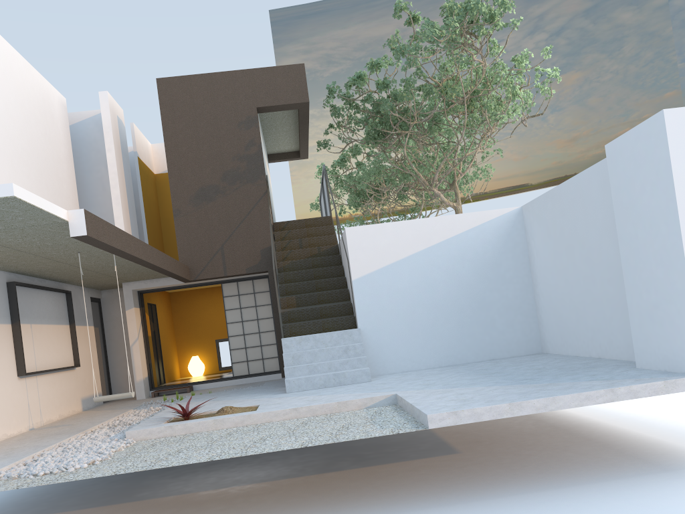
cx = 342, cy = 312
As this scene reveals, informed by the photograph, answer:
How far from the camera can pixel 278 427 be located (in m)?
5.84

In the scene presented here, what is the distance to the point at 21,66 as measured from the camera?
937 cm

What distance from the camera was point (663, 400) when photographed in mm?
7900

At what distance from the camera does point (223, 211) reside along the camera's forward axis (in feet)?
35.5

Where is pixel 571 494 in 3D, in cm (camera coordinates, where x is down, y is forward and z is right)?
(143, 466, 181)

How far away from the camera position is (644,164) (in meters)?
5.31

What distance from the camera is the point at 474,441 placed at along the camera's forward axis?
6962 millimetres

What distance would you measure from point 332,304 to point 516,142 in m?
15.0

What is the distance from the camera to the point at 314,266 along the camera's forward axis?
401 inches

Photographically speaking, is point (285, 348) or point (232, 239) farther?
point (232, 239)

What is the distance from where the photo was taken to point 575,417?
7.57 metres

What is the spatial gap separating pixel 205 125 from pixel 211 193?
126 cm

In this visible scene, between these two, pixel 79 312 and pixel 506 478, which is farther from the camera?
pixel 79 312

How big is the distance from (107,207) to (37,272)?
3.70 metres

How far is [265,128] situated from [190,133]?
2.19 m

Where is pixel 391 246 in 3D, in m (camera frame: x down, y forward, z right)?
(-0.99, 8.84, 0.74)

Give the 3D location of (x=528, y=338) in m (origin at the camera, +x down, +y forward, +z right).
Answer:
(0.39, 8.93, 2.81)

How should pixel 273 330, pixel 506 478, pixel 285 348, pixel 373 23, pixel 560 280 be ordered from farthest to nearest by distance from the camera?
pixel 373 23
pixel 273 330
pixel 285 348
pixel 560 280
pixel 506 478

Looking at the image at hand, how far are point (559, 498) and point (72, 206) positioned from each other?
968cm

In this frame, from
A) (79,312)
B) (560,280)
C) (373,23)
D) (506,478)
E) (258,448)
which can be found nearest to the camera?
(258,448)

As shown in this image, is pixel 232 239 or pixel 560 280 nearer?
pixel 560 280

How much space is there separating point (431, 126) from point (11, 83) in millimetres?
7234

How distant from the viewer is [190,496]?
616 cm
